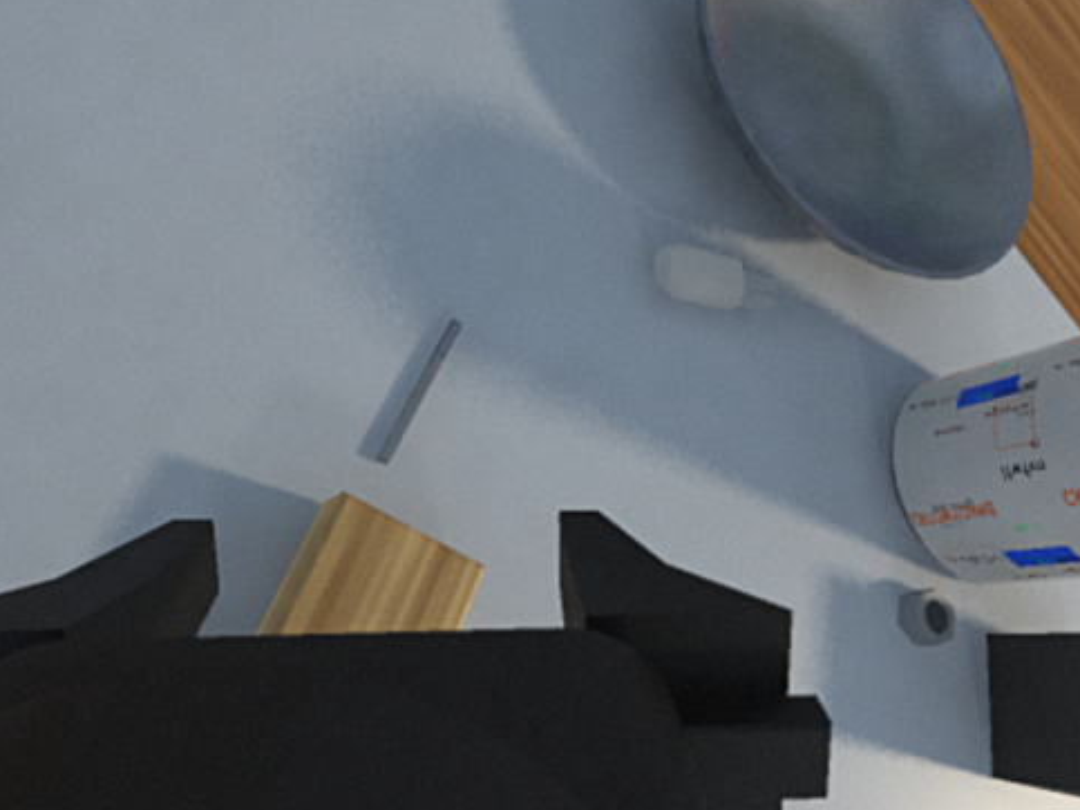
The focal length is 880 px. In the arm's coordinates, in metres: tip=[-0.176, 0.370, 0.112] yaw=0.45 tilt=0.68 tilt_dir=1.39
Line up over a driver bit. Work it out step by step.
Driver bit: pixel (419, 392)
Where the gripper would land if lowered vertically: (312, 571)
Gap right in the image ≈ 0.030 m
Gap up in the image ≈ 0.046 m
Image right, in the arm's axes = (cos(yaw), sin(yaw)) = (cos(0.45), sin(0.45)) = (0.900, 0.435)
Image up, in the arm's axes = (-sin(yaw), cos(yaw)) = (-0.435, 0.900)
Move = gap right × image right + gap up × image up = 0.030 × (0.900, 0.435) + 0.046 × (-0.435, 0.900) = (0.007, 0.054) m
Target = tip + move = (-0.176, 0.370) + (0.007, 0.054) = (-0.169, 0.424) m
Length of the move = √(0.007² + 0.054²) = 0.054 m
Lined up already (within 0.02 m)? 0.054 ≥ 0.02, so no
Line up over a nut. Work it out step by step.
Nut: pixel (926, 618)
Where the gripper would land if lowered vertically: (312, 571)
Gap right in the image ≈ 0.212 m
Gap up in the image ≈ -0.012 m
Image right, in the arm's axes = (cos(yaw), sin(yaw)) = (cos(0.45), sin(0.45)) = (0.900, 0.435)
Image up, in the arm's axes = (-sin(yaw), cos(yaw)) = (-0.435, 0.900)
Move = gap right × image right + gap up × image up = 0.212 × (0.900, 0.435) + (-0.012) × (-0.435, 0.900) = (0.196, 0.081) m
Target = tip + move = (-0.176, 0.370) + (0.196, 0.081) = (0.020, 0.451) m
Length of the move = √(0.196² + 0.081²) = 0.212 m
Lined up already (within 0.02 m)? 0.212 ≥ 0.02, so no
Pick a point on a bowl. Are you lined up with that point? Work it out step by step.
Bowl: pixel (861, 81)
Where the gripper would land if lowered vertically: (312, 571)
Gap right in the image ≈ 0.220 m
Gap up in the image ≈ 0.198 m
Image right, in the arm's axes = (cos(yaw), sin(yaw)) = (cos(0.45), sin(0.45)) = (0.900, 0.435)
Image up, in the arm's axes = (-sin(yaw), cos(yaw)) = (-0.435, 0.900)
Move = gap right × image right + gap up × image up = 0.220 × (0.900, 0.435) + 0.198 × (-0.435, 0.900) = (0.112, 0.274) m
Target = tip + move = (-0.176, 0.370) + (0.112, 0.274) = (-0.064, 0.644) m
Length of the move = √(0.112² + 0.274²) = 0.296 m
Lined up (within 0.02 m)? 0.296 ≥ 0.02, so no
